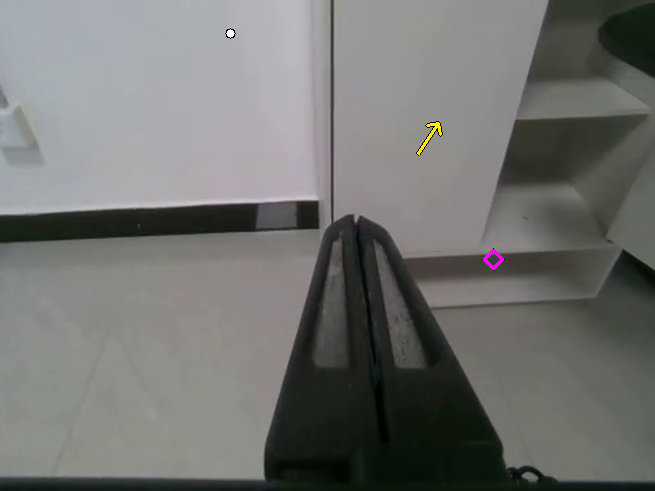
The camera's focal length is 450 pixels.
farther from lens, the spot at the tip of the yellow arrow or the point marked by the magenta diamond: the point marked by the magenta diamond
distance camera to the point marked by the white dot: 31 in
